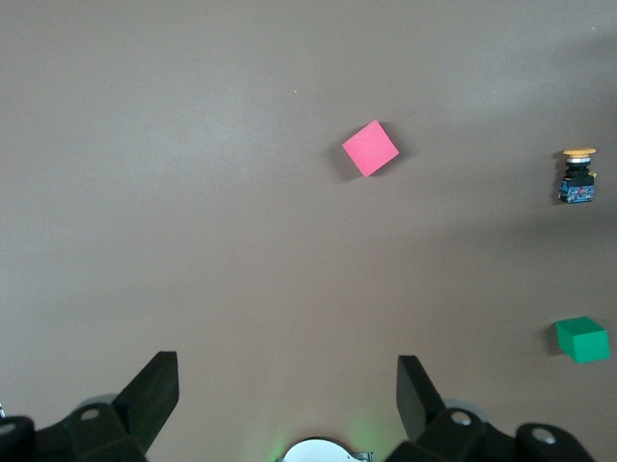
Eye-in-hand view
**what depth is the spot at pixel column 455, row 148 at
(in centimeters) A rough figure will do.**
About 58 cm.

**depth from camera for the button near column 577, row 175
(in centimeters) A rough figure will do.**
About 55 cm.

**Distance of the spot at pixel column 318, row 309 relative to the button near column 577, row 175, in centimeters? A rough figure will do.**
About 45 cm.

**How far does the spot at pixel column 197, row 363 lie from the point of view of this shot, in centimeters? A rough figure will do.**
About 71 cm.

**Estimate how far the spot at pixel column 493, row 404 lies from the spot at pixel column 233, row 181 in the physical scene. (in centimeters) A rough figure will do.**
About 61 cm.

